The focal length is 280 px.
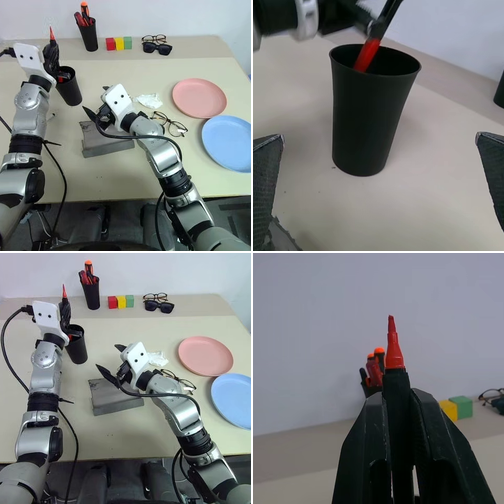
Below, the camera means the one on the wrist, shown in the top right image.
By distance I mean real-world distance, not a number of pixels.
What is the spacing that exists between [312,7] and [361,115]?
10.5cm

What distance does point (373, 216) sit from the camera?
0.233 m

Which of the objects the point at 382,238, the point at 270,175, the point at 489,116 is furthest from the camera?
the point at 489,116

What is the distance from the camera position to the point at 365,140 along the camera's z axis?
10.05 inches

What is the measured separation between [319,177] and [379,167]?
0.201 ft

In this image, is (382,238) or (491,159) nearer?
(491,159)

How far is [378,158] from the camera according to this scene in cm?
27.4

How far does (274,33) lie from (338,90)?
86mm

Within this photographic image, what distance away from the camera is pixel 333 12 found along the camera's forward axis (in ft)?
0.568

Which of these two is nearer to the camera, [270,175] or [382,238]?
[270,175]

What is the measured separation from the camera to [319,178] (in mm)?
264

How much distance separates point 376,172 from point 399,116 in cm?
6.2

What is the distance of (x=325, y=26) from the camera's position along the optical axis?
180mm

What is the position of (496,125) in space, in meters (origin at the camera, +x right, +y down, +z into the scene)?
(0.171, 0.000, 0.420)

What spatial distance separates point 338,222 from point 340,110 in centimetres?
9.6

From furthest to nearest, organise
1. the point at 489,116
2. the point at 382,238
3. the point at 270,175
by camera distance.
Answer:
the point at 489,116, the point at 382,238, the point at 270,175

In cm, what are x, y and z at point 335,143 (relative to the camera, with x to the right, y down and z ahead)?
(-4.3, 1.8, 27.4)

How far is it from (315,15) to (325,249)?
0.160 m

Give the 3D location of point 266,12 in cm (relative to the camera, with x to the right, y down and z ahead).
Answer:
(-6.1, -6.2, 14.5)

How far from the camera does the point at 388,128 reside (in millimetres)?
260

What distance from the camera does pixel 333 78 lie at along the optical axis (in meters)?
0.236

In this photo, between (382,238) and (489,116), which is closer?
(382,238)

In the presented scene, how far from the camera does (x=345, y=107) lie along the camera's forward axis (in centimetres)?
24.1
